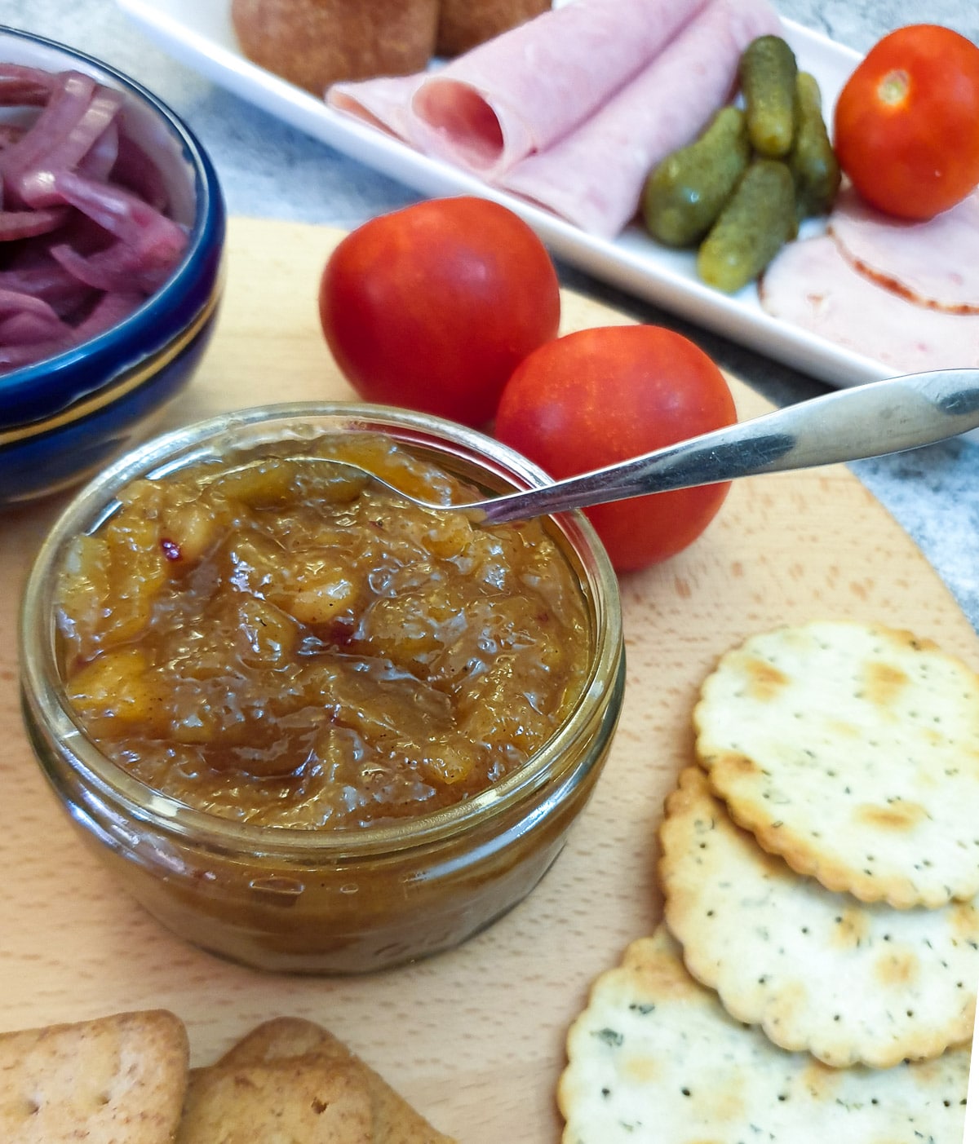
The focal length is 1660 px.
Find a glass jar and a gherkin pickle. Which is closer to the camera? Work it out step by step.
Glass jar: pixel (323, 865), depth ≈ 21.3 cm
Gherkin pickle: pixel (812, 152), depth ≈ 39.3 cm
Compare the depths: 21.3 < 39.3
Closer: glass jar
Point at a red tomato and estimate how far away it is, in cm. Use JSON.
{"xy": [620, 425], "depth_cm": 27.4}
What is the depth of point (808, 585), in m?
0.30
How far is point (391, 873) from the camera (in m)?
0.22
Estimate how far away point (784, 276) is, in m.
0.38
